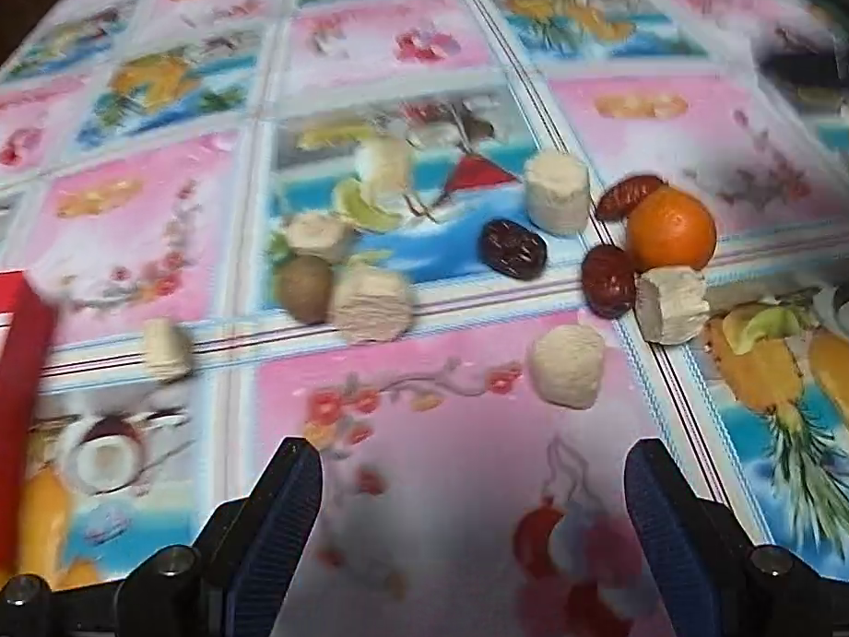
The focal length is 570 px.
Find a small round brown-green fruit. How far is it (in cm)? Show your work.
Pixel: (302, 284)
Opposite edges: (297, 321), (308, 255)
Size in the image = sqrt((308 - 297)^2 + (321 - 255)^2) = 67 px
Real size: about 2.2 cm
Distance = focal length * real size / size in the image = 570 * 2.2 / 67 = 18.7 cm
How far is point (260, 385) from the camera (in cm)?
18.0
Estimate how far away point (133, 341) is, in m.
0.192
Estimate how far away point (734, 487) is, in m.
0.154
